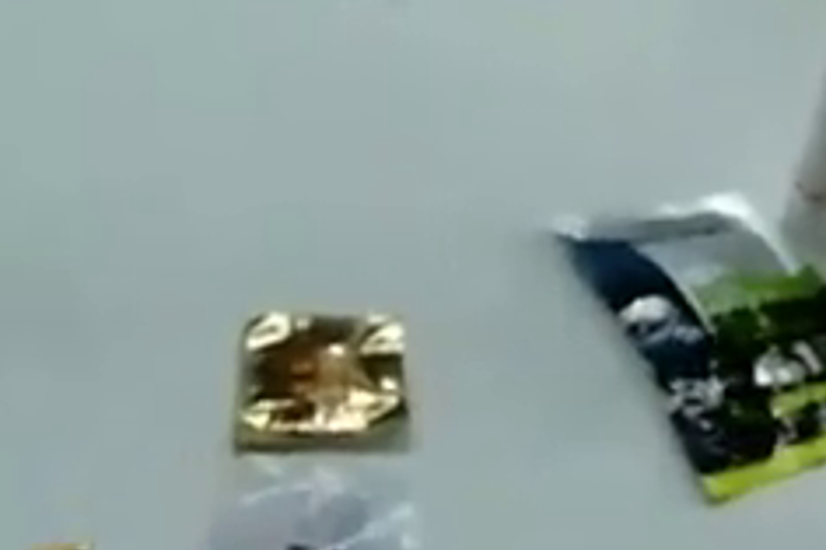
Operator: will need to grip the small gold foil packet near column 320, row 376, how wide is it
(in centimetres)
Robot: I'd say 6.2 cm.
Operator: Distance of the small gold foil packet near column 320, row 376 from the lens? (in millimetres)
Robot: The depth is 270 mm.
